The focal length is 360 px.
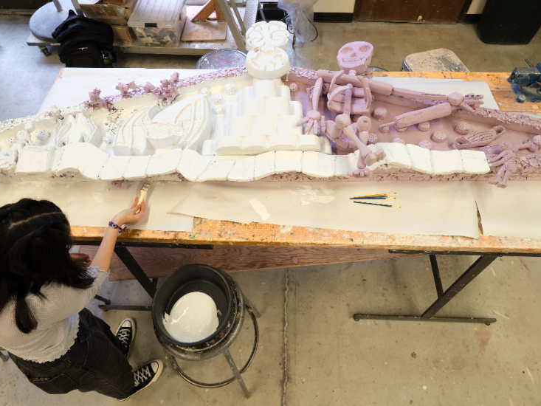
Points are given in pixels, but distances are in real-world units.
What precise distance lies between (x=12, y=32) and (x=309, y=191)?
5.33 meters

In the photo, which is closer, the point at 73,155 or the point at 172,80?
the point at 73,155

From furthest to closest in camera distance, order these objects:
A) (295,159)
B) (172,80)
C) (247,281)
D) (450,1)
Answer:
(450,1)
(247,281)
(172,80)
(295,159)

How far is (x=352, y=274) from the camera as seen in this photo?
2965 mm

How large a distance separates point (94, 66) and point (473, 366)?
4650 mm

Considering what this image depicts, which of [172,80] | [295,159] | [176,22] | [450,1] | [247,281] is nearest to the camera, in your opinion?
[295,159]

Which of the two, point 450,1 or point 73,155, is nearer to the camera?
point 73,155

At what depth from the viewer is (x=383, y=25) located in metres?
4.98

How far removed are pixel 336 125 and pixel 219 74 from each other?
93 centimetres

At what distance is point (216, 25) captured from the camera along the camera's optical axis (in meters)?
4.29

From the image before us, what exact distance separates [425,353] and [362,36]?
3.99 metres

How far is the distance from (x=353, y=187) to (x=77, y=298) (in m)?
1.48

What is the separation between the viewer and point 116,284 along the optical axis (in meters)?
2.91

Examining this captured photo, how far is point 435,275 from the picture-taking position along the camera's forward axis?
265 cm

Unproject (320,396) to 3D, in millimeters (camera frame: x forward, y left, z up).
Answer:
(2443, -338, -1309)

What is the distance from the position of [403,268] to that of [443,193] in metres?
1.12

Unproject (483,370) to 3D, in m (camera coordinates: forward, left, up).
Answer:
(2.54, -1.49, -1.17)

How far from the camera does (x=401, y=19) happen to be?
4.98 meters

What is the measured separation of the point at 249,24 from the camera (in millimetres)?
4227

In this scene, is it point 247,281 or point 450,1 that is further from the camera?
point 450,1

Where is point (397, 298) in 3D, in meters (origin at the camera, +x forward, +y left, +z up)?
(2.85, -0.99, -0.75)

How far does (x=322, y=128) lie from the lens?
192cm

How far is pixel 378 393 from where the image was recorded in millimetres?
2460
